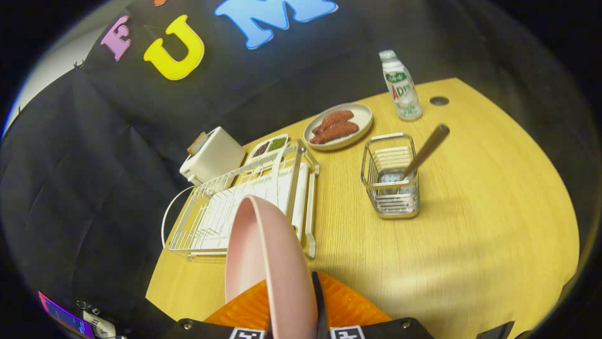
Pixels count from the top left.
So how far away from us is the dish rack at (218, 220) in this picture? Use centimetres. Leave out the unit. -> 52.5
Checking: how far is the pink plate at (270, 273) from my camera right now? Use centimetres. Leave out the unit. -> 8.4
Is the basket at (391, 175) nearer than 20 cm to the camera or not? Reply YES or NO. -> NO
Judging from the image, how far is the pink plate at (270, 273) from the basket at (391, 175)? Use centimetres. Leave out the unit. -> 29.9
